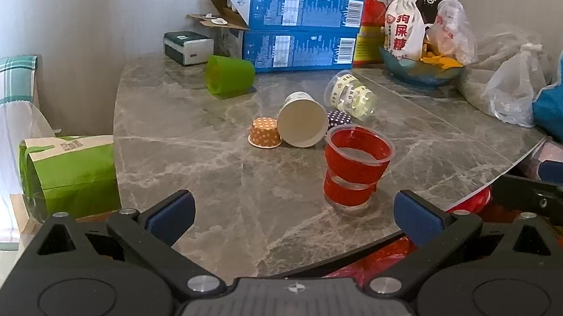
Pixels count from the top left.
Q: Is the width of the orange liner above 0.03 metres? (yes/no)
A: Yes.
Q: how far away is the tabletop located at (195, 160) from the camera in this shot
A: 0.391 metres.
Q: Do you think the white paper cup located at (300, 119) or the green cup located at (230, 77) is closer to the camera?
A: The white paper cup.
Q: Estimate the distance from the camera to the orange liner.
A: 0.429 metres.
